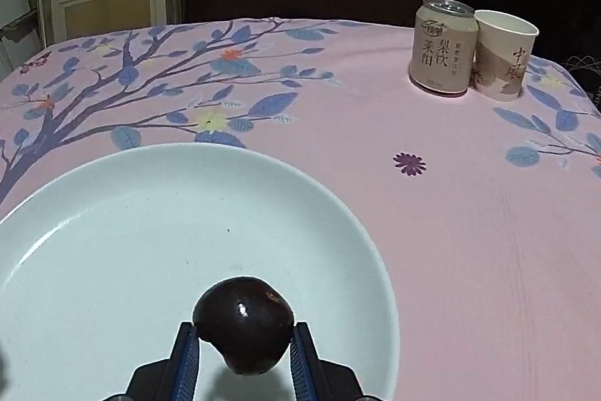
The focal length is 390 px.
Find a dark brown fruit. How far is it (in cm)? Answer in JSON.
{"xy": [244, 317], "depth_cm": 11.4}
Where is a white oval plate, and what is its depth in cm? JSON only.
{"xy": [78, 292], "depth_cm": 22.1}
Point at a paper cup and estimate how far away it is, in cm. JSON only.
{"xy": [504, 46], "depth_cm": 27.5}
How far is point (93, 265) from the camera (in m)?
0.23
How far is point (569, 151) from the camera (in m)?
0.26
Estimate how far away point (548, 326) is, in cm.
17.1
